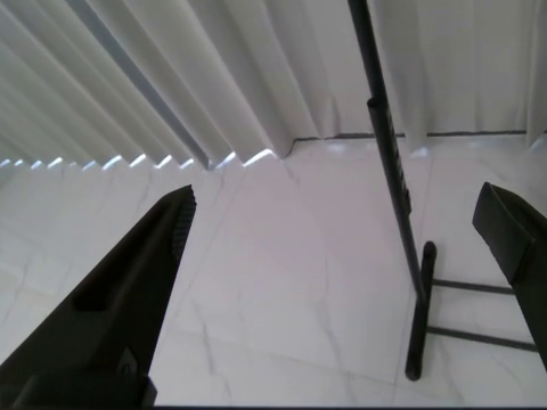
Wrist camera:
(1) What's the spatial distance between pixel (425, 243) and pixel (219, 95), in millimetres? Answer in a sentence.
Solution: The vector from pixel (425, 243) to pixel (219, 95) has a length of 972 mm.
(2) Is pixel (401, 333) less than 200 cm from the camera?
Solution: yes
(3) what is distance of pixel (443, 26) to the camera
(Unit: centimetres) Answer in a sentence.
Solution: From where the picture was taken, pixel (443, 26) is about 104 cm away.
